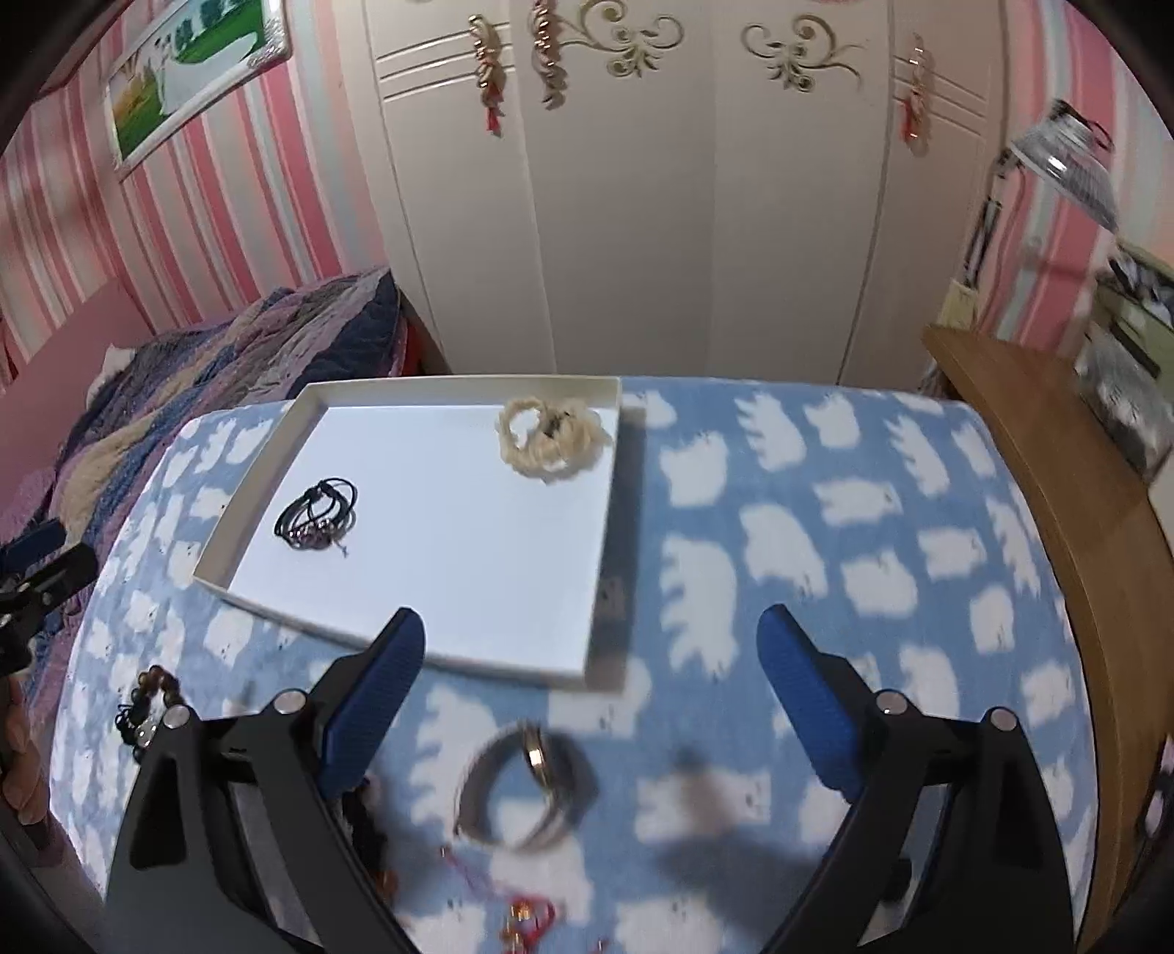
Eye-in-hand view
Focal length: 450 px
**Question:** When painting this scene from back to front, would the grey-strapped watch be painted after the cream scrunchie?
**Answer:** yes

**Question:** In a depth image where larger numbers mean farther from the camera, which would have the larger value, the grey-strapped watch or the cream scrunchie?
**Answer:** the cream scrunchie

